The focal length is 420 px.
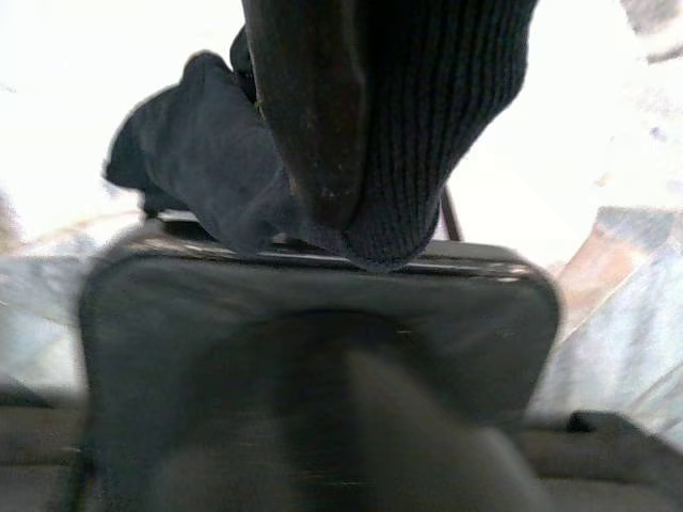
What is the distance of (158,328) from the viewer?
0.29m

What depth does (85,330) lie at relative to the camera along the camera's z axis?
0.30 metres

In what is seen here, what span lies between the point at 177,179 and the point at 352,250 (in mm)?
203

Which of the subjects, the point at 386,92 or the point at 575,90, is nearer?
the point at 386,92

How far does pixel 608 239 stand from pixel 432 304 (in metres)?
0.60

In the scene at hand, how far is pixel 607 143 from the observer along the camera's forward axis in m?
0.69

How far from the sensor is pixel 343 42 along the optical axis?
7.3 centimetres

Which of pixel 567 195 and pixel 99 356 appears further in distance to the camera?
pixel 567 195

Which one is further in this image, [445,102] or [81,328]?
[81,328]

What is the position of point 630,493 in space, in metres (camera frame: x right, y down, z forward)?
(0.530, 0.423, 0.785)

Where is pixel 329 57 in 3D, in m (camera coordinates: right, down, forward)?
(-0.002, -0.037, 0.075)

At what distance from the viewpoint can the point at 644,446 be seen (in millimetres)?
887

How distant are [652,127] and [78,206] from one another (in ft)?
3.01

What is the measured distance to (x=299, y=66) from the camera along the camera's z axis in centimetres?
7.9

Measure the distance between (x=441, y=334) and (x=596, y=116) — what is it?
55.1cm

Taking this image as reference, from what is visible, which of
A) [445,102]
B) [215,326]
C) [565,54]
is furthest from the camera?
[565,54]

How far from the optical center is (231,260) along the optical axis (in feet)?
0.95

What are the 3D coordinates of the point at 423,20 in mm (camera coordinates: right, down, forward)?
(13, -39, 68)

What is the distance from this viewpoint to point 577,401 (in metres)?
0.86

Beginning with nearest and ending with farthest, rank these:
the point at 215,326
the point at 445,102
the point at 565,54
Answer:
the point at 445,102
the point at 215,326
the point at 565,54

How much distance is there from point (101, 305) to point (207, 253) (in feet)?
0.29

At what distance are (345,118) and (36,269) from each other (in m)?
0.73

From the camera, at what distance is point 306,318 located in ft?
0.90
